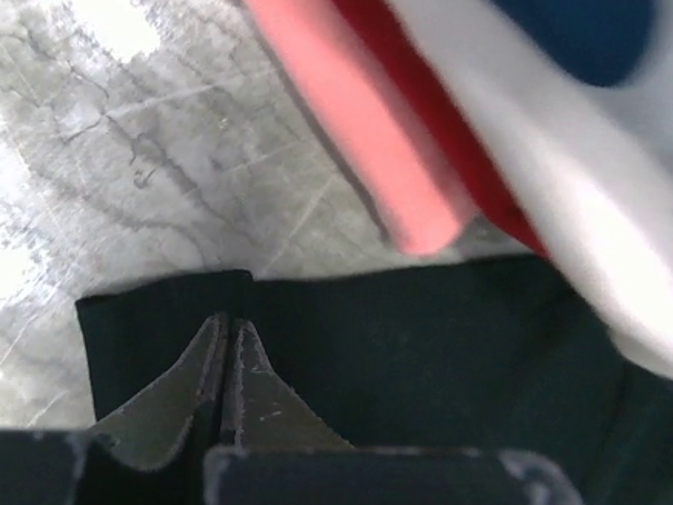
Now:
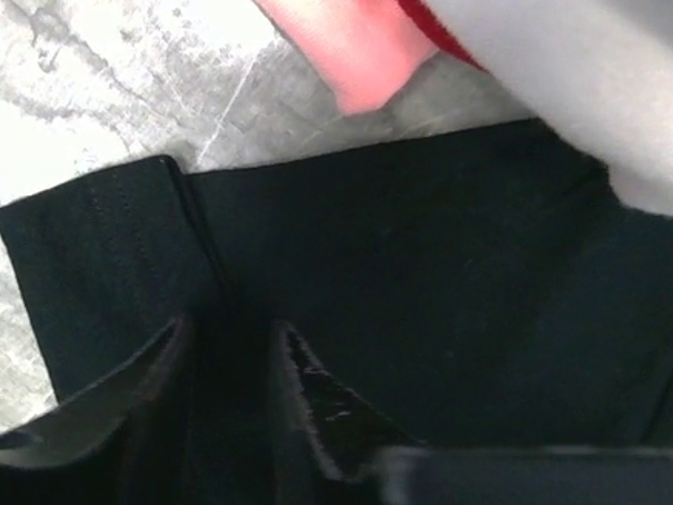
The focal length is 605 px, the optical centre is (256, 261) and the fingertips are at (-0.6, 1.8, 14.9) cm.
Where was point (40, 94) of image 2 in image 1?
[130, 206]
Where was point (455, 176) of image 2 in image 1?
[464, 296]
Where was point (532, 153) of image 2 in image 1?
[522, 287]
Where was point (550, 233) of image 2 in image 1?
[524, 340]
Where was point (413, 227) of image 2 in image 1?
[429, 332]
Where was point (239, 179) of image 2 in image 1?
[296, 289]
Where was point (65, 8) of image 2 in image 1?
[165, 136]
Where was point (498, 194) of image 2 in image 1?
[493, 311]
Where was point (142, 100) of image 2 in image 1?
[222, 220]
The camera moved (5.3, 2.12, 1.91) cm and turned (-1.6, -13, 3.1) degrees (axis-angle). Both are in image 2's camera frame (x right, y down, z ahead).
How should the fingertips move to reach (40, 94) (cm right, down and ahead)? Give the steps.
In image 1: (130, 206)
Lens distortion: small
Corrected for the turn = (130, 206) rotated by (1.6, 13, -3.1) degrees = (266, 193)
Shift in x = 266 - 40 = 226 px
Pixels from centre = 266 - 256 = 10 px
Depth = (focal length · move right - pixels from centre · move ahead) / shift = (605 · 5.3 - 10 · 1.91) / 226 = (3206.5 - 19.1) / 226 = 3187.4 / 226 = 14.1 cm
Right of the camera = (x - centre x) · depth / focal length = (40 - 256) · 14.1 / 605 = -5.0 cm
Down from the camera = (y - centre y) · depth / focal length = (94 - 261) · 14.1 / 605 = -3.9 cm
From the fingertips = (right, down, depth) - fingertips = (-5.0, -3.9, 14.1) - (-0.6, 1.8, 14.9) = (-4.4, -5.7, -0.8) cm
Would the fingertips close on that exact spot? no
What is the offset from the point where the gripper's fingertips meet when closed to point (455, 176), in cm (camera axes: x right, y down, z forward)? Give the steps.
In image 1: (464, 296)
Lens distortion: small
Corrected for the turn = (464, 296) rotated by (1.6, 13, -3.1) degrees = (635, 265)
Shift in x = 635 - 455 = 180 px
Pixels from centre = 635 - 256 = 379 px
Depth = (focal length · move right - pixels from centre · move ahead) / shift = (605 · 5.3 - 379 · 1.91) / 180 = (3206.5 - 723.89) / 180 = 2482.61 / 180 = 13.8 cm
Right of the camera = (x - centre x) · depth / focal length = (455 - 256) · 13.8 / 605 = 4.5 cm
Down from the camera = (y - centre y) · depth / focal length = (176 - 261) · 13.8 / 605 = -1.9 cm
From the fingertips = (right, down, depth) - fingertips = (4.5, -1.9, 13.8) - (-0.6, 1.8, 14.9) = (5.1, -3.7, -1.1) cm
Would the fingertips close on that exact spot? no
